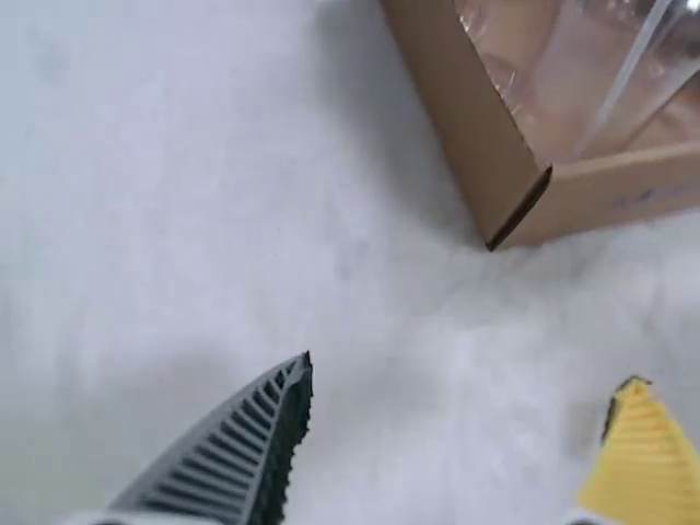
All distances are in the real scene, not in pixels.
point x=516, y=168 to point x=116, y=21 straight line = 19.3 cm
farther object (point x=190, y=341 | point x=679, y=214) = point x=679, y=214
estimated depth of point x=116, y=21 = 22.9 cm
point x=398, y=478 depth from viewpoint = 15.8 cm
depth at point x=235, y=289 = 17.9 cm
